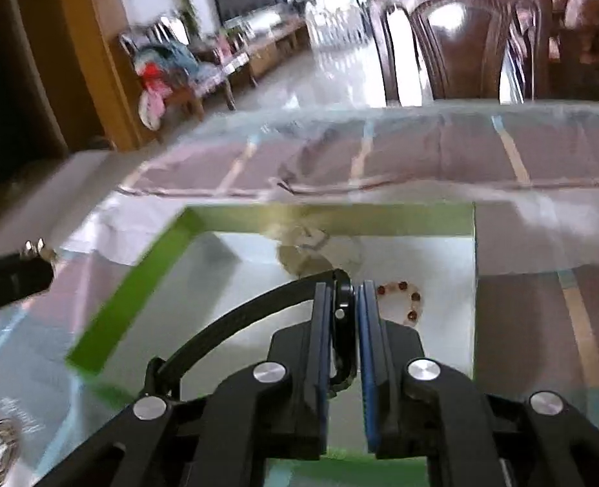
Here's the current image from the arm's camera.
Say the depth of the point at (31,212).
2.79 metres
Ranking the point at (339,131) and the point at (135,92) by distance from the camera, which comes out farther?
the point at (135,92)
the depth at the point at (72,103)?
3.28 metres
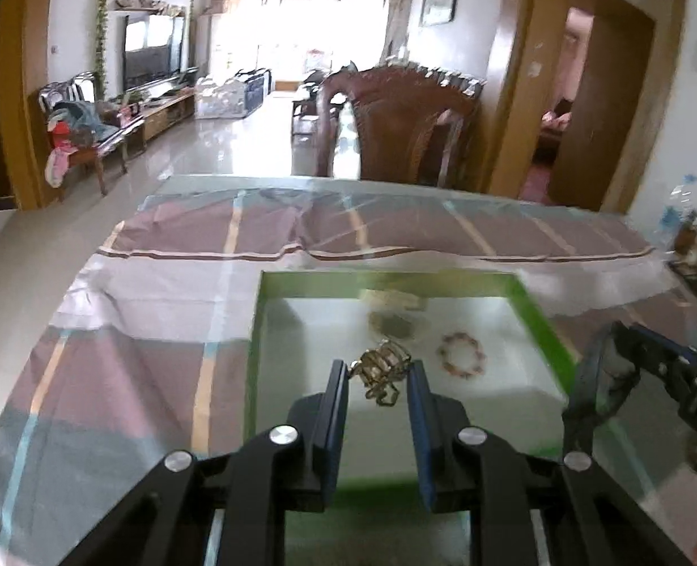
Say the depth of the point at (161,50).
3.40 metres
Ranking the point at (235,447) and the point at (603,135) by distance from the camera, which comes out farther?
the point at (603,135)
the depth at the point at (310,160)?
3.07 metres
